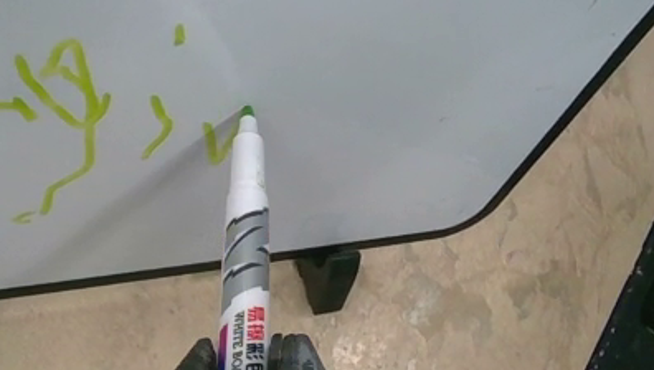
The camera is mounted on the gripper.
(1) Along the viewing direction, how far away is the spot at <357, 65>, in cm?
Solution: The camera is 18.4 cm from the spot at <357, 65>.
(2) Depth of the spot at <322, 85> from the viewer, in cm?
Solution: I'd say 18.7 cm.
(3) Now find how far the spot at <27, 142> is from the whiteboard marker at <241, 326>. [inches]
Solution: My estimate is 3.1 in.
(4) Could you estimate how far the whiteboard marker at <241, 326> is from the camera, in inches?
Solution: I'd estimate 5.2 in.
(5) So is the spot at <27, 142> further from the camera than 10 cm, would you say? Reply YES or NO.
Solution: YES
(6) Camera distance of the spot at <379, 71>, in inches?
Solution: Depth: 7.5 in.
